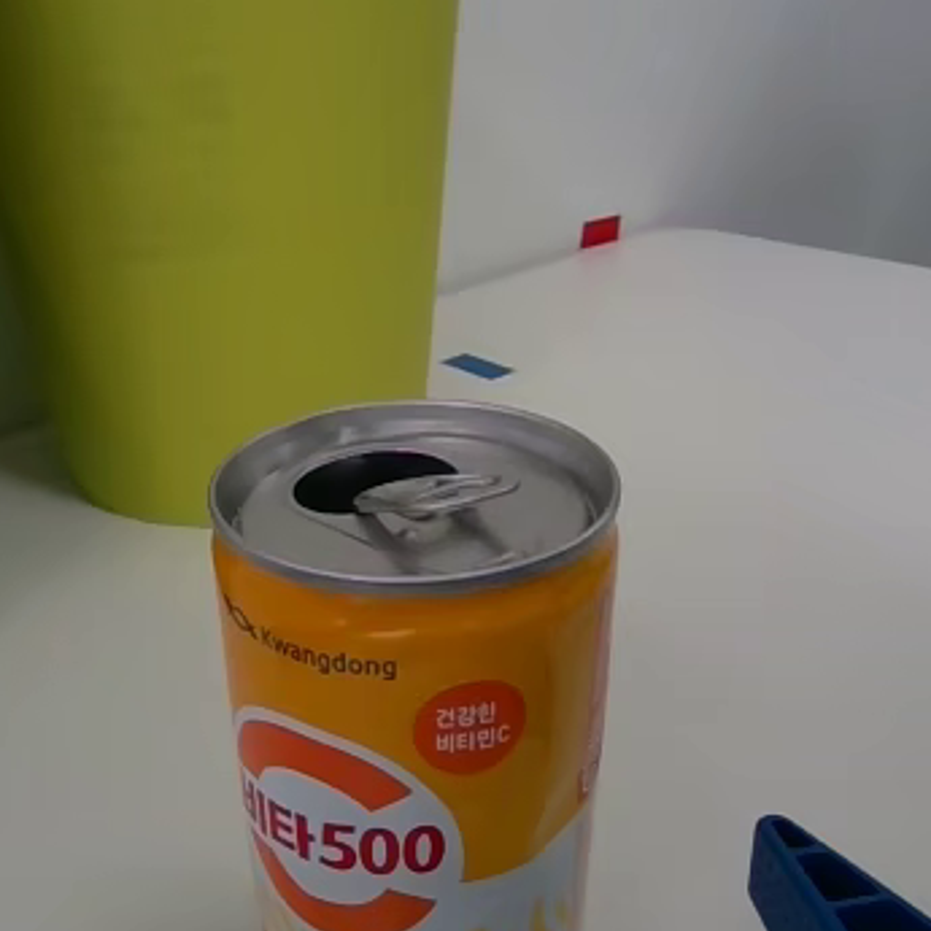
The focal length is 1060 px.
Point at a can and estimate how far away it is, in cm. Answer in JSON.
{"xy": [414, 821], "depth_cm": 13.1}
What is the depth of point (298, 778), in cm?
13.5
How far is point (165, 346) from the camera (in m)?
0.372
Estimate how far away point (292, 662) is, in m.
0.125
